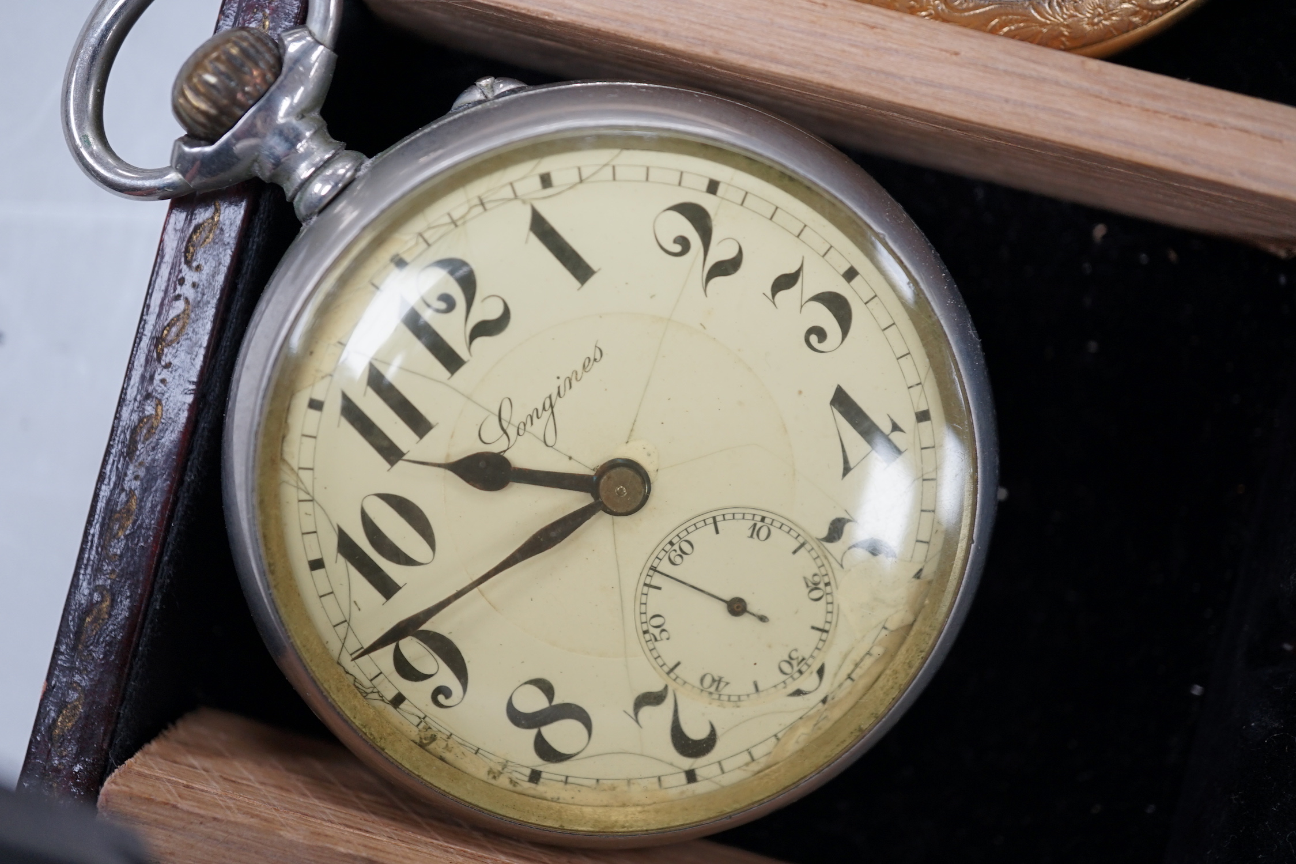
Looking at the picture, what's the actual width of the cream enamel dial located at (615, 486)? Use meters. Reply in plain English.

The real-world width of the cream enamel dial located at (615, 486) is close to 0.045 m.

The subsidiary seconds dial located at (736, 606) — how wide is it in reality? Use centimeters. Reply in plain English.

Measured across, the subsidiary seconds dial located at (736, 606) comes to 1.3 cm.

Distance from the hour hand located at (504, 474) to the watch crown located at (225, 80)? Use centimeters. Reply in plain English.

The hour hand located at (504, 474) lies at a distance from the watch crown located at (225, 80) of about 3.0 cm.

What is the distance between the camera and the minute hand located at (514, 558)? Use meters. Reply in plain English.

The camera sees the minute hand located at (514, 558) at a depth of 0.078 m.

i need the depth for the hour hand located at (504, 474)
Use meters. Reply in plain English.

In camera coordinates, the hour hand located at (504, 474) has a depth of 0.077 m.

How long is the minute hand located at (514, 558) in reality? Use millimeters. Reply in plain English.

The maximum extent of the minute hand located at (514, 558) is roughly 19 mm.

